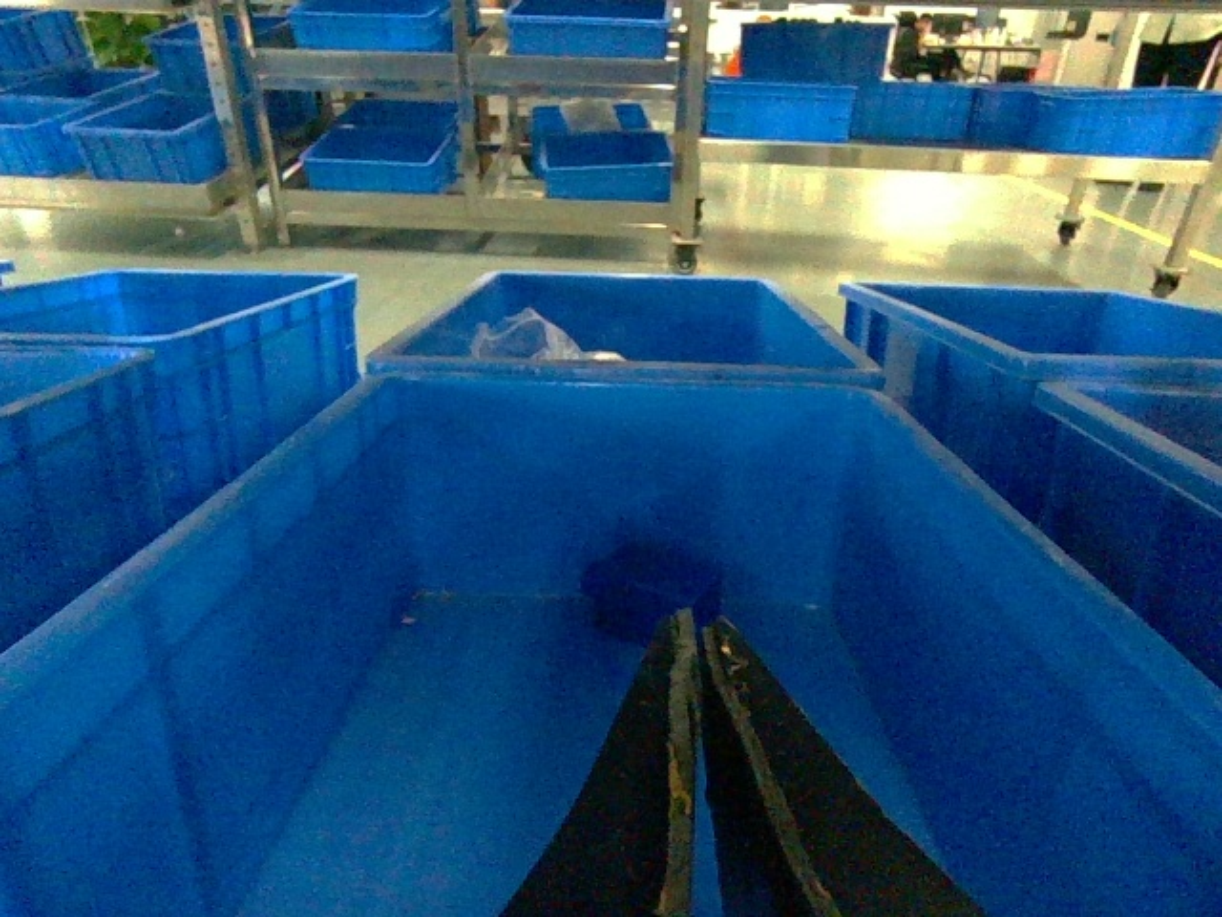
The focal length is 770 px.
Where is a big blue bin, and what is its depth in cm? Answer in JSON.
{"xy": [337, 698], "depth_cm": 40.0}
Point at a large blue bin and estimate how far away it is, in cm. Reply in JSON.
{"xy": [732, 342], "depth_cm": 92.9}
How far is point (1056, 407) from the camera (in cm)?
46.7
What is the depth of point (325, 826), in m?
0.348
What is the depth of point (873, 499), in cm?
44.0
